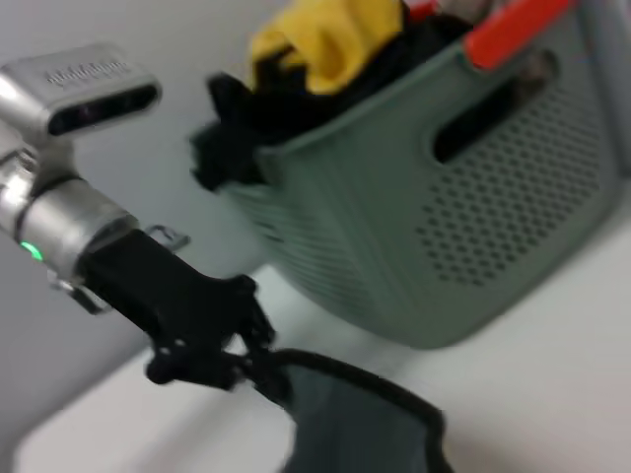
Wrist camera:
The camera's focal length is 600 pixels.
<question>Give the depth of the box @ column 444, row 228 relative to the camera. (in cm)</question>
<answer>52.0</answer>
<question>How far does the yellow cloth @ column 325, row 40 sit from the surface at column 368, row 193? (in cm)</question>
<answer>12.2</answer>
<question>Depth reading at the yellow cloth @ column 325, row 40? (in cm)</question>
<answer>45.9</answer>
